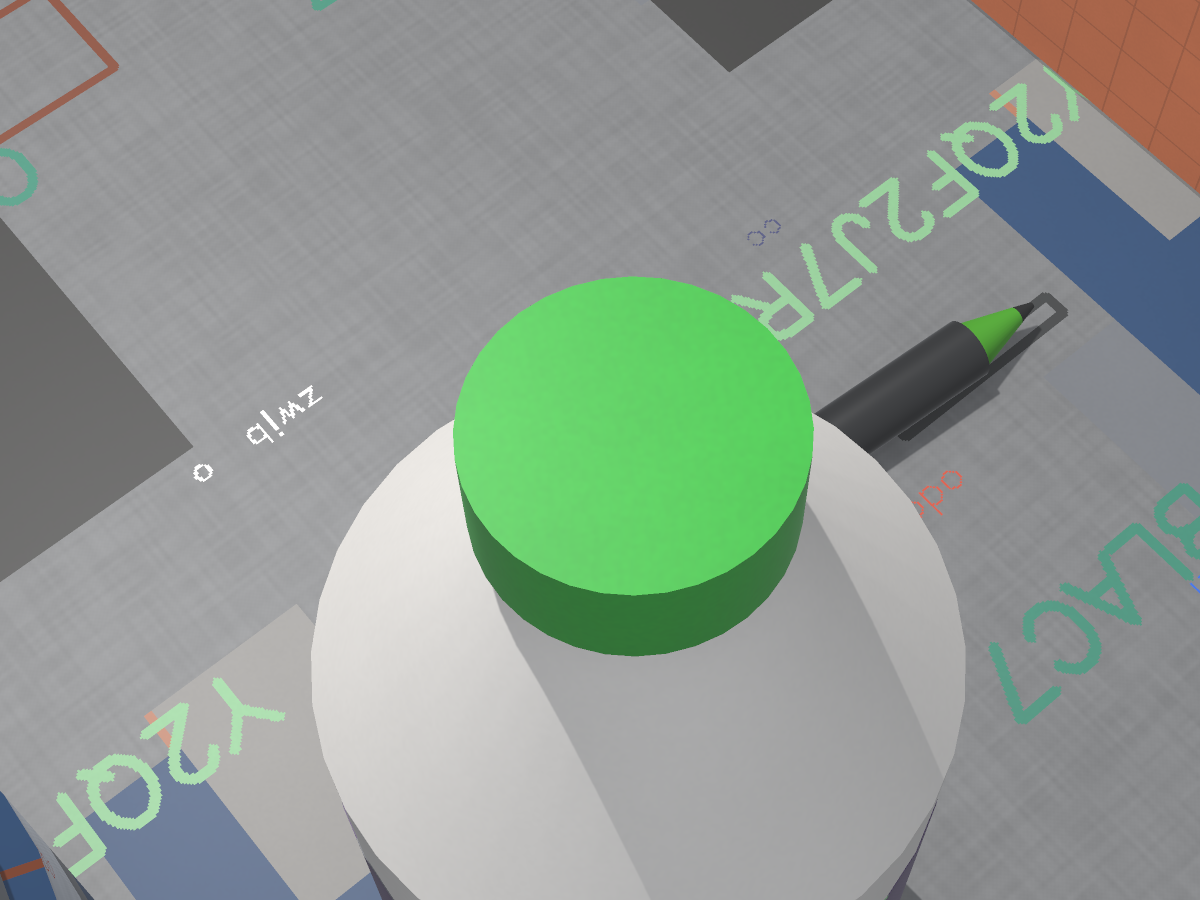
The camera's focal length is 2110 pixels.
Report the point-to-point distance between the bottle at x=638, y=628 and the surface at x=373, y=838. 49 millimetres
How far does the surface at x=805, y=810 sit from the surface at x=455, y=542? 41 millimetres
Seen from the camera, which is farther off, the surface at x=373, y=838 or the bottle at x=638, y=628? The surface at x=373, y=838
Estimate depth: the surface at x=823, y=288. 367 millimetres
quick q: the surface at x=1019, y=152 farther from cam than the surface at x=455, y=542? Yes
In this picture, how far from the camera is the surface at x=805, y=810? 198 millimetres
